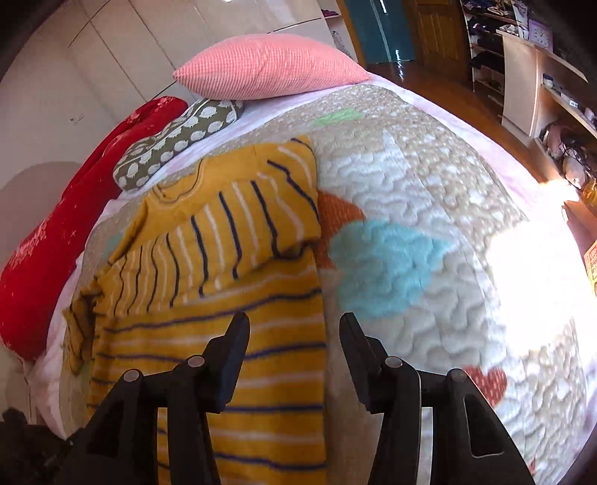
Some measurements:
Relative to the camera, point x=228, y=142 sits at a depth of 16.4 inches.
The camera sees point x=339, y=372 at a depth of 5.5 inches.
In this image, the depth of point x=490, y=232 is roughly 5.5 inches.
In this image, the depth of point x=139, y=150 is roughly 19.0 inches.
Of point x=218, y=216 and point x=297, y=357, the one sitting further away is point x=218, y=216.
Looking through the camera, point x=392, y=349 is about 5.3 inches away.
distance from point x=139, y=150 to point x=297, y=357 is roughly 26.0 inches
